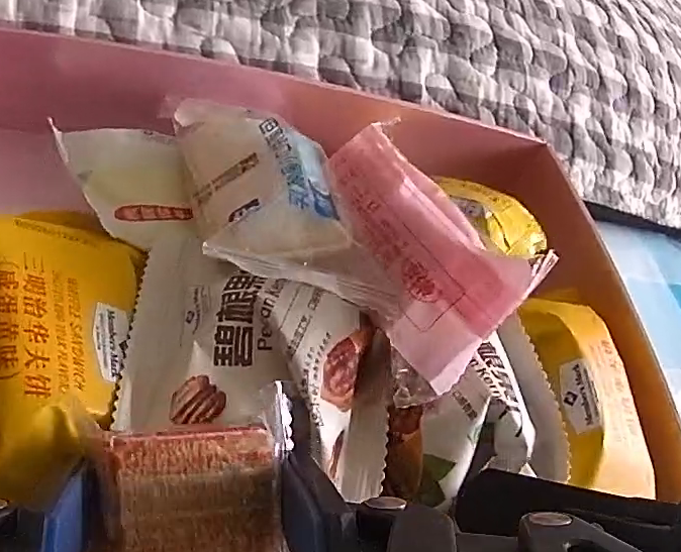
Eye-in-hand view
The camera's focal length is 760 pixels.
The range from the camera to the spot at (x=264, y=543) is 0.136 metres.
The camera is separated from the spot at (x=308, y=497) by 0.117 metres.
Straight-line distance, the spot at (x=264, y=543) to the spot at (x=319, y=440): 0.042 metres.
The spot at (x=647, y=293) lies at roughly 0.387 metres from the camera.
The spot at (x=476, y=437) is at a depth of 0.203 metres.
